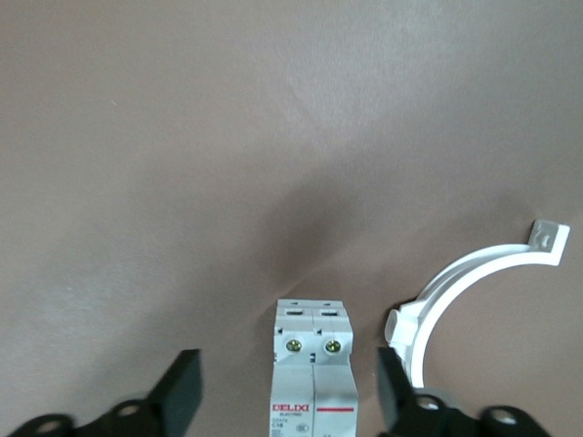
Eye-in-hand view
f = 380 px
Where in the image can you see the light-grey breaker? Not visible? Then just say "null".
<314, 382>

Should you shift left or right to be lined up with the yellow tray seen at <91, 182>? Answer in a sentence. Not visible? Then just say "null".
null

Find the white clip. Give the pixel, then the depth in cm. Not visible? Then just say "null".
<468, 285>, 20.2cm

